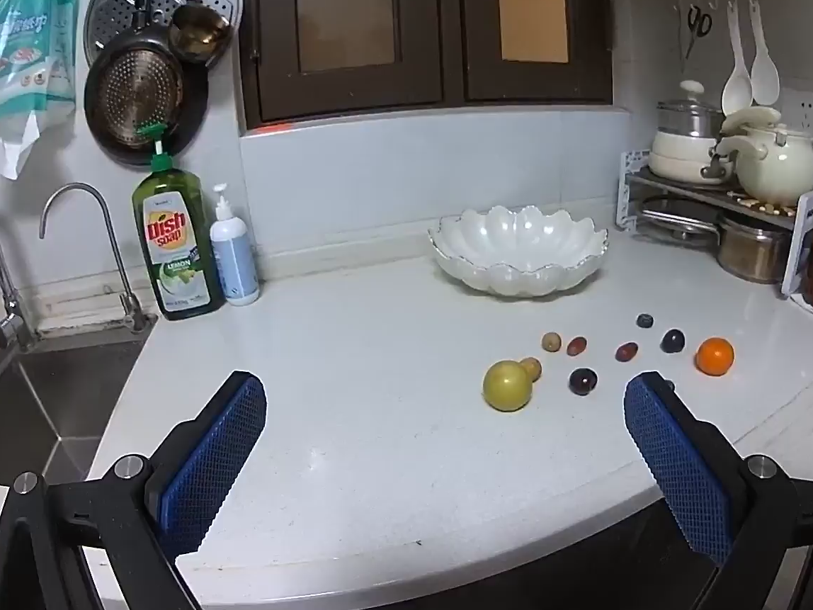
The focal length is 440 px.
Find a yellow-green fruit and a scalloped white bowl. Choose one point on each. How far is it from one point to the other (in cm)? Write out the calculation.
Yellow-green fruit: pixel (506, 387), depth ≈ 39.4 cm
Scalloped white bowl: pixel (526, 253), depth ≈ 76.1 cm
Offset in the image plane ≈ 15.1 cm
Depth offset = 76.1 − 39.4 = 36.7 cm
Distance = √(offset in the image plane² + depth offset²) = √(15.1² + 36.7²) = 39.7 cm
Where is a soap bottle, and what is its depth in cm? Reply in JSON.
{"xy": [168, 205], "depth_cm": 53.2}
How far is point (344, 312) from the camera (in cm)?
60.3
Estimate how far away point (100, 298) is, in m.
0.614
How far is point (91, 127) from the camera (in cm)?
50.9
